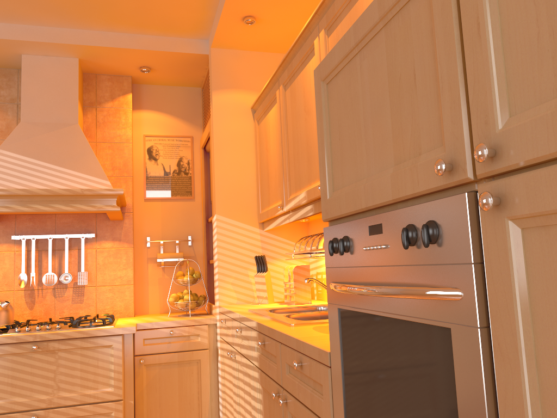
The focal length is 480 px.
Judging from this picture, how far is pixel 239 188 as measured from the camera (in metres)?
3.06

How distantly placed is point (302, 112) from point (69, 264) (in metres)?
1.99

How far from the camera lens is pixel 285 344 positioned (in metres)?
1.57

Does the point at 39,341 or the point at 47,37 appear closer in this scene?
the point at 39,341

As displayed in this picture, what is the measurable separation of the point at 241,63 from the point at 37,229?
5.73 ft

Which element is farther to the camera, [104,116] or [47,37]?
[104,116]

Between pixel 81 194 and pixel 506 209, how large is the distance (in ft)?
8.56

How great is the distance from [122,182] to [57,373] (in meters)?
1.34

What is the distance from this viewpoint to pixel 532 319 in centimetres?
59

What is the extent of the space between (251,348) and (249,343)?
3cm

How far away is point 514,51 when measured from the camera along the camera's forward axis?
0.61 meters

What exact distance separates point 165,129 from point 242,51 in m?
0.91

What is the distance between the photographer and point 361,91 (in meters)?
1.04

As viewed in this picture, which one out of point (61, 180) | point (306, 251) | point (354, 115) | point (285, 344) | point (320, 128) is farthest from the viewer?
point (61, 180)

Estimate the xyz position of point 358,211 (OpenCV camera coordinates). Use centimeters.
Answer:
(17, 1, 105)

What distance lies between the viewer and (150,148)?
143 inches

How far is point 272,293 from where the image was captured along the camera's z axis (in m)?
2.89

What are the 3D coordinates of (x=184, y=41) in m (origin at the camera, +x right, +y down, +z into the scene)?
(-0.62, -1.11, 3.19)

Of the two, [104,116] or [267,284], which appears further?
[104,116]

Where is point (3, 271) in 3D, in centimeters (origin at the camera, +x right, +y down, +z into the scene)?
(-178, 40, 313)

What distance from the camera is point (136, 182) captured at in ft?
11.7

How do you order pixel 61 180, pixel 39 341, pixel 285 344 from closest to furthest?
1. pixel 285 344
2. pixel 39 341
3. pixel 61 180

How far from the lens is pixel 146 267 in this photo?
11.5 feet
